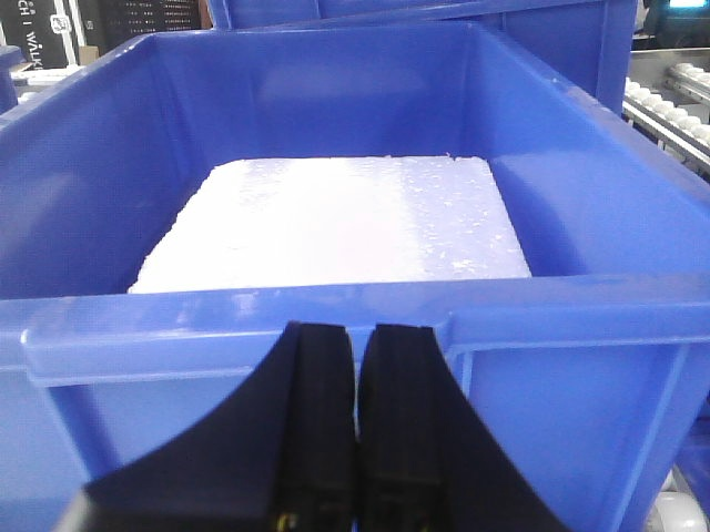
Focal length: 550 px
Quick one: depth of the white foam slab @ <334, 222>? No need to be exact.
Around 39 centimetres
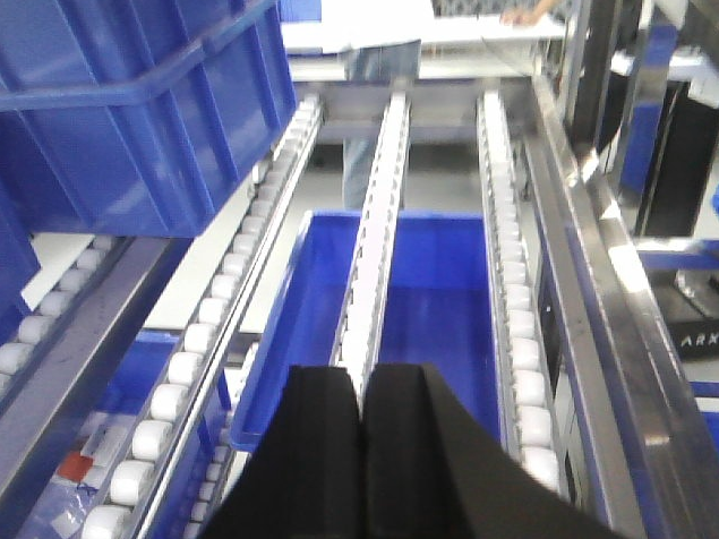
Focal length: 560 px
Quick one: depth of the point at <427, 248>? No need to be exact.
Around 104 centimetres
